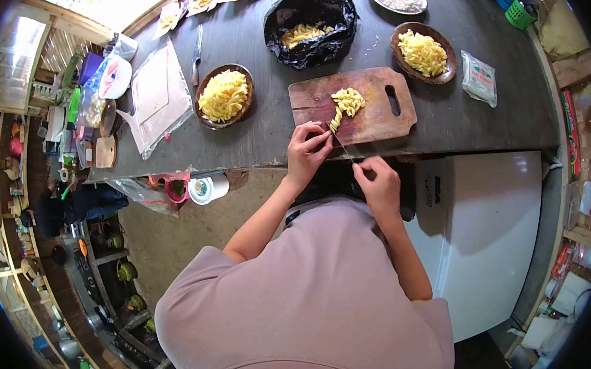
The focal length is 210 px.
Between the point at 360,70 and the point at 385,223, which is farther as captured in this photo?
the point at 360,70

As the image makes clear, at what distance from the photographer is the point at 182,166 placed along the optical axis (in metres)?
0.593

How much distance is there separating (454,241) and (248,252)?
0.612m

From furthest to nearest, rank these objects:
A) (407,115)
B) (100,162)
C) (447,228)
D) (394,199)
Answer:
(100,162) > (447,228) > (407,115) > (394,199)

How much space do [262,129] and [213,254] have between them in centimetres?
32.8

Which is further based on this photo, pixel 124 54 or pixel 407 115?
pixel 124 54

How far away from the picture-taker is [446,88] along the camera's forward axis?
401 mm

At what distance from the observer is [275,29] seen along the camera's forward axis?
0.441m

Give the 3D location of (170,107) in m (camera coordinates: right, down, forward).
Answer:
(-0.435, -0.259, 0.592)

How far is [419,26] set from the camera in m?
0.373

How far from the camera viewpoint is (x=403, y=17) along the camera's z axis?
1.292 feet

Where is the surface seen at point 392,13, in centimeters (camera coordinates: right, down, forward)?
(28.5, -48.5, 40.1)

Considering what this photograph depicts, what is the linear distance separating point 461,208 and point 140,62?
1388mm

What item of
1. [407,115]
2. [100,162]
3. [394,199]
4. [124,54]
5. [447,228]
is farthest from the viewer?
[100,162]

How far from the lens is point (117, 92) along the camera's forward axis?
24.60 inches

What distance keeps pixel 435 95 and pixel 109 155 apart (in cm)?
129.3

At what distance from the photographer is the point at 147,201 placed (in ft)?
4.181

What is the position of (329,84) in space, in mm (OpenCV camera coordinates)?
(84, -242, 460)

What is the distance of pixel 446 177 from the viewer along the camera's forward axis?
0.556 metres

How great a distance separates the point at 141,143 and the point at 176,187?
3.153 ft

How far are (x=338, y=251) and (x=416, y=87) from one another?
0.435 m

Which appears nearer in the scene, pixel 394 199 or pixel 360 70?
pixel 394 199

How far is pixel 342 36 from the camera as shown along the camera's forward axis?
1.362ft
